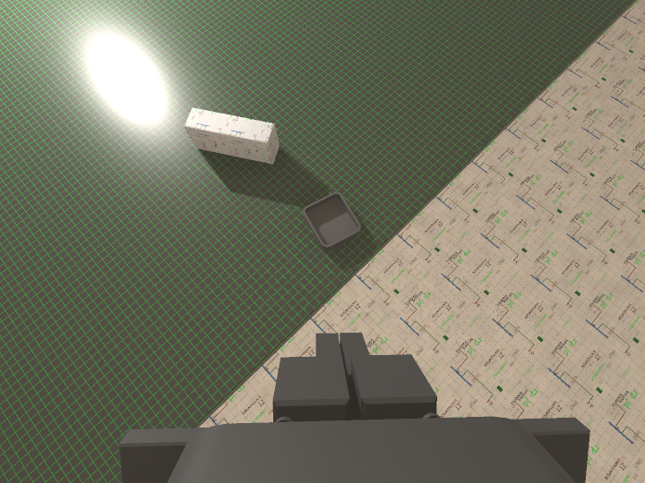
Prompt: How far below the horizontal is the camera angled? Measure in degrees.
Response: 70

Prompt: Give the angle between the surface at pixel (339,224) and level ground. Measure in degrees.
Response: 0

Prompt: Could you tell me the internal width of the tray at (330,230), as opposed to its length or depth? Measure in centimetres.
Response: 5.4

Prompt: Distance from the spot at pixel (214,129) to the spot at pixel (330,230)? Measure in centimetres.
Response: 21.0

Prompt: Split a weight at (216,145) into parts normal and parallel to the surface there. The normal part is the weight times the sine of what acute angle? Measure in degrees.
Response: 0

